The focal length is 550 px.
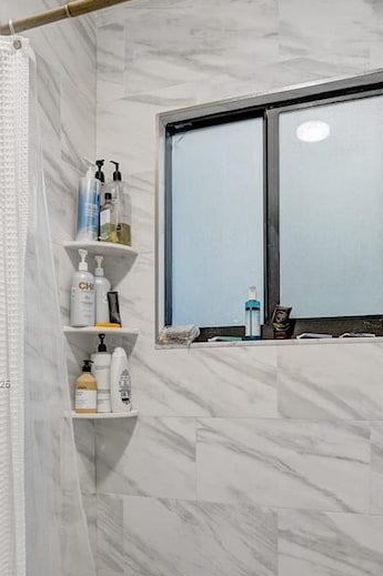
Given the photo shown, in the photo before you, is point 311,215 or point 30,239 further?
point 311,215

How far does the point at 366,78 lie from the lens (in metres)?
1.91

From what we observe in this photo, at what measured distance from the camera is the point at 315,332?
1878mm

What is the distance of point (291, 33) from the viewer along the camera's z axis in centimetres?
203

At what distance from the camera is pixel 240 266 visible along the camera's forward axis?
208 cm

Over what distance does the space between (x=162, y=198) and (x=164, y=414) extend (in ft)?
2.73

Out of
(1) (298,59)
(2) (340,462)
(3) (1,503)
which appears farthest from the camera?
(1) (298,59)

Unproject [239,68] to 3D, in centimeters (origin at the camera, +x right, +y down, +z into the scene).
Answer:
(17, -76, 209)

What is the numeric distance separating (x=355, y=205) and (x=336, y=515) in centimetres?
105

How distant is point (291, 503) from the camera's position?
1.73 metres

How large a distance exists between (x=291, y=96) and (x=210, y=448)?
1.26 meters

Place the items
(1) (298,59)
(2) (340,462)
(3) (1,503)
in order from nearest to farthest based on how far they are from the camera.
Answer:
(3) (1,503), (2) (340,462), (1) (298,59)

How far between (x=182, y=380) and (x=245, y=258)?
511 millimetres

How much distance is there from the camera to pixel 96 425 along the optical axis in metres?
2.10

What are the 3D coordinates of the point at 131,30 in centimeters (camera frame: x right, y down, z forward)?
(-22, -96, 230)

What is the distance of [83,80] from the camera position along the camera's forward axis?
7.37 ft

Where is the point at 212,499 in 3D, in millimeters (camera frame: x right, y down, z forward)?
(74, 754, 1850)

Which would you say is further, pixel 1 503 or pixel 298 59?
pixel 298 59

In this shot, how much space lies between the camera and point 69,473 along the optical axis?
1339mm

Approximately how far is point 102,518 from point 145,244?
3.50 feet

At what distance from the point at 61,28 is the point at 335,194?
113 centimetres

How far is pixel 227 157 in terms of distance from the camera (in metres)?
2.17

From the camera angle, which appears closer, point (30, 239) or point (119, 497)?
point (30, 239)
